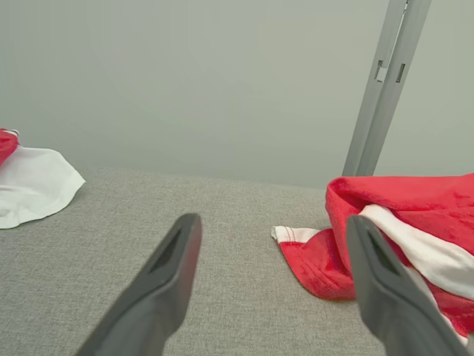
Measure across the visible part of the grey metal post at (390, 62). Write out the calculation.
Real size: about 7.2 cm
Opposite edges: (374, 57), (409, 68)
Size in pixels = sqrt((409 - 374)^2 + (68 - 57)^2) = 37 px
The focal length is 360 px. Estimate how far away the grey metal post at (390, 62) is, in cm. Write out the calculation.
Depth = focal length * real size / size in pixels = 360 * 7.2 / 37 = 70.1 cm
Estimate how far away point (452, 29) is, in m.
0.646
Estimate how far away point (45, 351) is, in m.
0.212
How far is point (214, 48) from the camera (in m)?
0.638
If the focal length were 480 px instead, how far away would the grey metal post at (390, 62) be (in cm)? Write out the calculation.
Depth = focal length * real size / size in pixels = 480 * 7.2 / 37 = 93.4 cm
